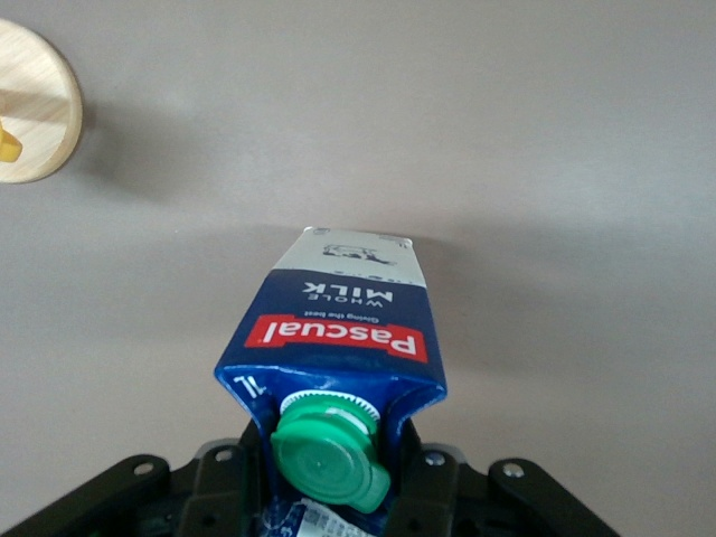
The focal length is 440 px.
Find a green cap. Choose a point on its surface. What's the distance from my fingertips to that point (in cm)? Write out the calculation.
Where the fingertips would meet: pixel (334, 437), depth ≈ 16.4 cm
Green cap: pixel (324, 436), depth ≈ 11.7 cm
Ahead = object depth − fingertip depth = 11.7 − 16.4 = -4.7 cm
Right of the fingertips ≈ 0.0 cm
Down from the fingertips ≈ -1.8 cm
Distance = √(ahead² + right² + down²) = √((-4.7)² + 0.0² + (-1.8)²) = 5.0 cm
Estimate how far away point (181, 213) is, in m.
0.39
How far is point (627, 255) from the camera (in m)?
0.39
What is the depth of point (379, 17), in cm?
35.9
